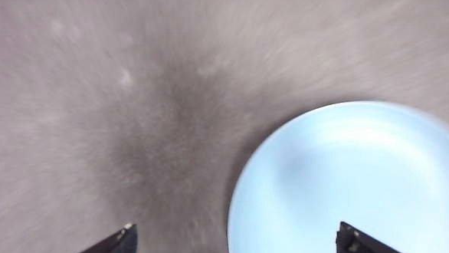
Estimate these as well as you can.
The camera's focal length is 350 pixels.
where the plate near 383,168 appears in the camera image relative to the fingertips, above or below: above
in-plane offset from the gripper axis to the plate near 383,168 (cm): right by 11.6 and down by 2.8
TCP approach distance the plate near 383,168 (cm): 14.4
